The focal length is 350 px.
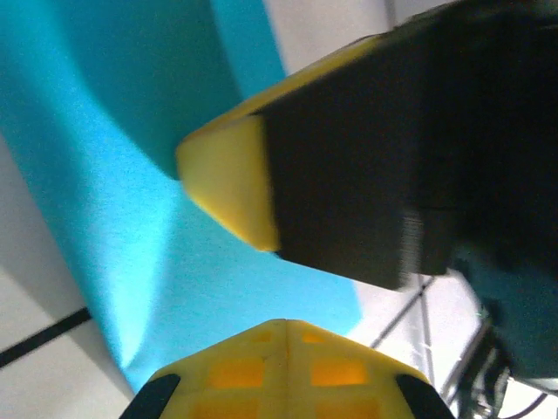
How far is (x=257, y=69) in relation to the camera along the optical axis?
0.394 feet

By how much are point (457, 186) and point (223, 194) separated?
0.180 ft

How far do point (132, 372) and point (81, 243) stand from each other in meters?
0.041

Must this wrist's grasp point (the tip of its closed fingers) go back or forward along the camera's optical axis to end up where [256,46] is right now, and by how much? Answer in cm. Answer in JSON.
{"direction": "forward", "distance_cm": 2.5}

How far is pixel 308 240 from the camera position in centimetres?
8.1

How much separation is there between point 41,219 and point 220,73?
66 mm

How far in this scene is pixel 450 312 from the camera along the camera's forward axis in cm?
26.3

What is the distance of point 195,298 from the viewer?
11.2 centimetres

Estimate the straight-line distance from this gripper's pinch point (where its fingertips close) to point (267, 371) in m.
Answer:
0.028

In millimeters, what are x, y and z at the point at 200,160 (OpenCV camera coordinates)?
(-21, -14, 92)

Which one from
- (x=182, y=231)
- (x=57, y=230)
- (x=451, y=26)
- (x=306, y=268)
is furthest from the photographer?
(x=306, y=268)

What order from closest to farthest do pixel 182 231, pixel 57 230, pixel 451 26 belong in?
1. pixel 451 26
2. pixel 57 230
3. pixel 182 231

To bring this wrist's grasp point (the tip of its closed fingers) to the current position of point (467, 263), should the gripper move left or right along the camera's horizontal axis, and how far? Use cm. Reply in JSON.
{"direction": "right", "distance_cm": 4.6}

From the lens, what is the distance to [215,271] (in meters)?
0.117

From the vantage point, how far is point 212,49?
10.7cm

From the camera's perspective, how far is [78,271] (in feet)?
0.289

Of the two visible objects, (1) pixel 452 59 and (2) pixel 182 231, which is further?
(2) pixel 182 231

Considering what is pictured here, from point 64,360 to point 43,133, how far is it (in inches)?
2.25

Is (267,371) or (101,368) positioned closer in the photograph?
(267,371)

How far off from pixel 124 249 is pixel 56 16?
0.193ft

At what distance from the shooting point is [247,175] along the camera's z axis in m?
0.078

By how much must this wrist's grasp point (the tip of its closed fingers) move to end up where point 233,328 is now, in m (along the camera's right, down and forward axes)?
(-0.017, 0.008, 0.030)

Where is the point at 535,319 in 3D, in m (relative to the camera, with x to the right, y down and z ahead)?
(0.047, 0.020, 0.063)

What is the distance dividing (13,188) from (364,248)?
8.1 centimetres

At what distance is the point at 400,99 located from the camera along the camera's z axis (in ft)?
0.208

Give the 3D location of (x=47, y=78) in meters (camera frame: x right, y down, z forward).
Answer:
(-0.054, -0.031, 0.080)
